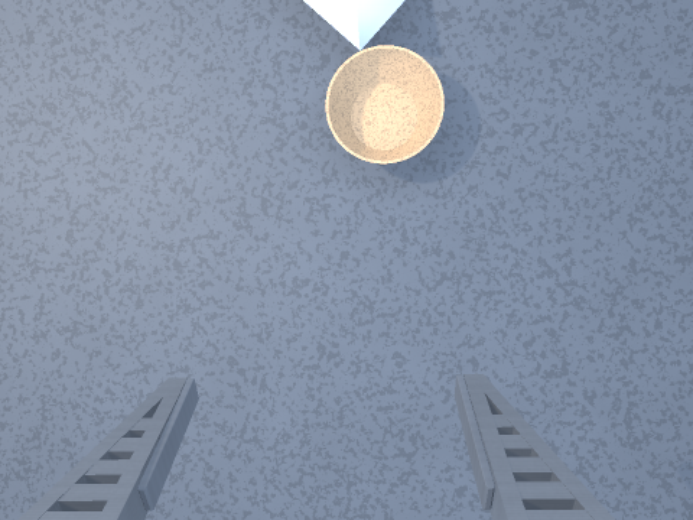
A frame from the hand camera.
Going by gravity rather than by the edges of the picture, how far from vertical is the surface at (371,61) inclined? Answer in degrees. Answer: 22
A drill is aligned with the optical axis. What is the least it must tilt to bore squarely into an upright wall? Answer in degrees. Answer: 86
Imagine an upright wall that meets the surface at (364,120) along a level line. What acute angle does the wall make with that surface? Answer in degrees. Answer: 90
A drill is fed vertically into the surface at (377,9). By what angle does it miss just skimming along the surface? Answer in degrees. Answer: 0
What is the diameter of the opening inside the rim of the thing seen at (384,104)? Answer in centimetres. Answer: 8.1
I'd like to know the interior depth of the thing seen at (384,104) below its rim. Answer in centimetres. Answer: 3.0
